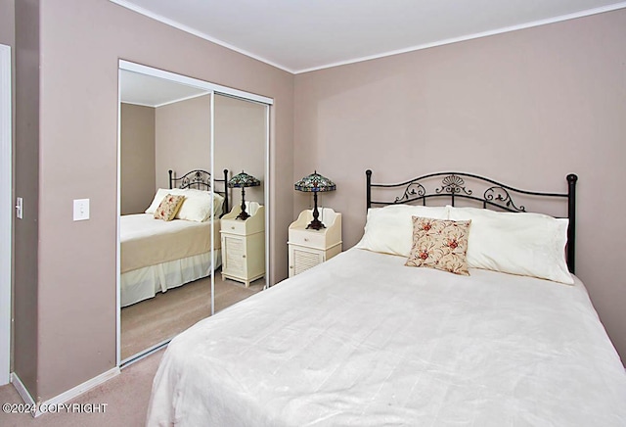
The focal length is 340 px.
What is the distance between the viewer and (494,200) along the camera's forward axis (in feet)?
9.07

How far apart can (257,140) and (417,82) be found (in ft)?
5.14

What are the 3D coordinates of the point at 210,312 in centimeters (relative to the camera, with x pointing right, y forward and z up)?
(-90, 305, -88)

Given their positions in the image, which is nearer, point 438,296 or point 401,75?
point 438,296

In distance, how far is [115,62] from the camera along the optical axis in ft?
7.13

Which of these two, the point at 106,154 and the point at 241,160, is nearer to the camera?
the point at 106,154

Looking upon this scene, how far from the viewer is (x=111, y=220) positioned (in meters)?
2.20

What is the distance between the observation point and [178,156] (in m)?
2.73

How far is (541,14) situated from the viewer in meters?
2.39

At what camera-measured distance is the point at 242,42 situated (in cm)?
294

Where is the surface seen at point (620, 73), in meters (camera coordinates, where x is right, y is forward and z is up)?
(2.04, 2.29, 0.93)

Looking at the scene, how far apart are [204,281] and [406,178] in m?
2.01

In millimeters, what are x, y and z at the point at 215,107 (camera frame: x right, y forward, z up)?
(-826, 2924, 900)

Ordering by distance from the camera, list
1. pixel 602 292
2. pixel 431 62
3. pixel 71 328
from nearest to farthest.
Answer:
pixel 71 328 → pixel 602 292 → pixel 431 62

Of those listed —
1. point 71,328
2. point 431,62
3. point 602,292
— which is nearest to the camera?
point 71,328

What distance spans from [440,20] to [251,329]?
2.44 metres

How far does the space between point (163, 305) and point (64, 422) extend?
98 centimetres

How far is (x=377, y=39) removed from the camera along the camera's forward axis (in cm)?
285

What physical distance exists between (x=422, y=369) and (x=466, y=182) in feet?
6.77

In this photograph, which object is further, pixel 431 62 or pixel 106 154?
pixel 431 62

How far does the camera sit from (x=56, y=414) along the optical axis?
193 cm

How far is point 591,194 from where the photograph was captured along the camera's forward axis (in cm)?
240

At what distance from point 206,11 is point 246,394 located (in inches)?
94.0
